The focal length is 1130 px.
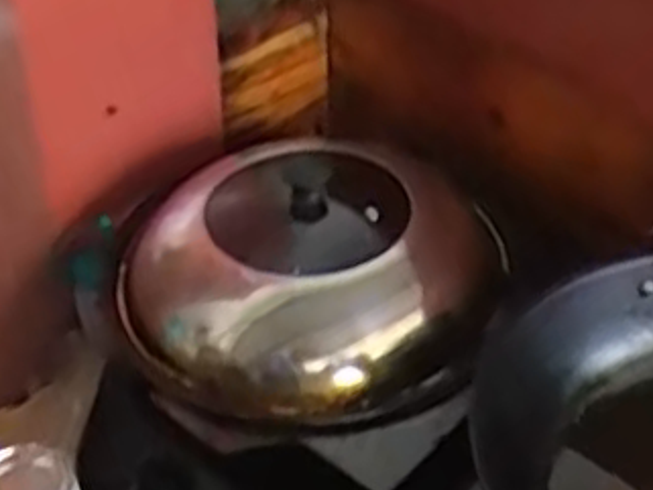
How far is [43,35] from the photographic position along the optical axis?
84.2 centimetres

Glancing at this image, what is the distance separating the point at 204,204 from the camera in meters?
0.887

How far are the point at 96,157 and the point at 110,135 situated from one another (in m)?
0.022

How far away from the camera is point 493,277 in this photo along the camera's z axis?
2.817ft

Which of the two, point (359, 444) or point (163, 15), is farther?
point (163, 15)

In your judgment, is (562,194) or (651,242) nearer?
(651,242)

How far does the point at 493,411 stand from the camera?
0.734m

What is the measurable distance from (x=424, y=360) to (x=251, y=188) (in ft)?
0.642

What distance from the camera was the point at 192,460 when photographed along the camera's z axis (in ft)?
2.949

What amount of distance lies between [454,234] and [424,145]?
18.2 centimetres

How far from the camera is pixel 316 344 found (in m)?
0.842

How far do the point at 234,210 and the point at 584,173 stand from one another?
11.73 inches

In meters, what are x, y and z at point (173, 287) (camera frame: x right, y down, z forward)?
(-0.118, 0.033, 0.878)

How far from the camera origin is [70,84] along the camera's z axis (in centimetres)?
88.6

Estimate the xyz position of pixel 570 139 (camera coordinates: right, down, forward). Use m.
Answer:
(0.204, -0.088, 0.952)

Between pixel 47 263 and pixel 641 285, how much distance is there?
1.574 ft

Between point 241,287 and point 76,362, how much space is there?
0.217m

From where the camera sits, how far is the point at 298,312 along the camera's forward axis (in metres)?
0.841

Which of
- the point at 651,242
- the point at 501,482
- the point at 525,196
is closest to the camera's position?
the point at 501,482

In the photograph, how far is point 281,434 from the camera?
771mm

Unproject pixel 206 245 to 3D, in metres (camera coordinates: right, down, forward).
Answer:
(-0.093, 0.000, 0.878)

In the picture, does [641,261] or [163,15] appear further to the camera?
[163,15]

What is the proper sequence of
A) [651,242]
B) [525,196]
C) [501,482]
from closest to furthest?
[501,482]
[651,242]
[525,196]
